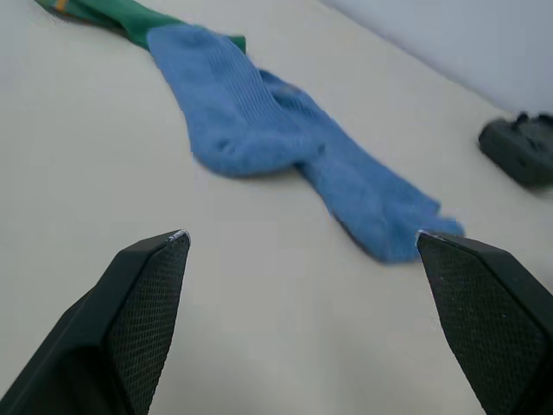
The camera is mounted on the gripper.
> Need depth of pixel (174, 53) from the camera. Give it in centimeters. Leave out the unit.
29.7
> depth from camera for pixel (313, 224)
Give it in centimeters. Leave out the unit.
22.3
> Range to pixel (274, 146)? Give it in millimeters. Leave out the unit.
234
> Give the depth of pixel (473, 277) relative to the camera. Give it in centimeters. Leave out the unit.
7.4
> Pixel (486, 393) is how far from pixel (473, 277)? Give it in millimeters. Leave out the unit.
24
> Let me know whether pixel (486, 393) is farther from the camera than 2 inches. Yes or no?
Yes.
